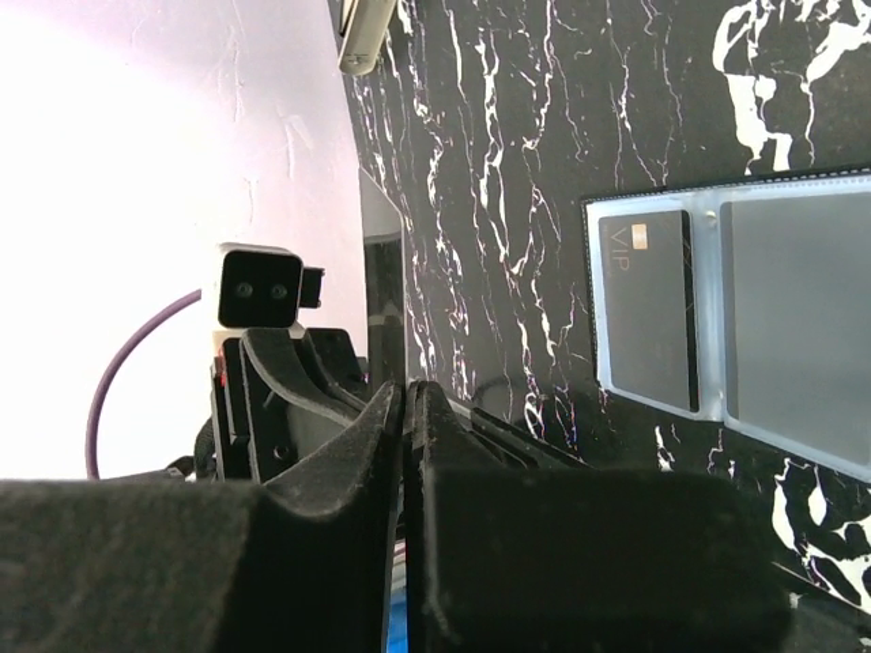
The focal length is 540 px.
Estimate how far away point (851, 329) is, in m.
0.162
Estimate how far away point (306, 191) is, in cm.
71.1
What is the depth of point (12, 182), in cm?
61.0
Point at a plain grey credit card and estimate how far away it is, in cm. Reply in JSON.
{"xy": [645, 245], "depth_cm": 23.1}
